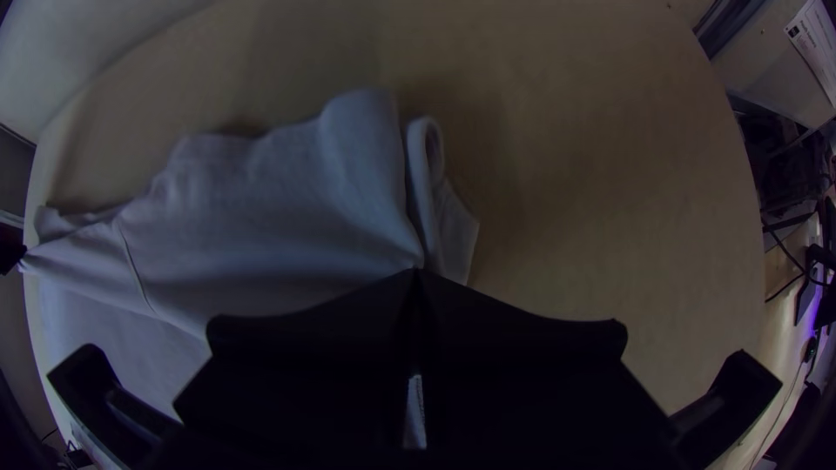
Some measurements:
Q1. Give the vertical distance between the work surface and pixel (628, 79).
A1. about 0.0 cm

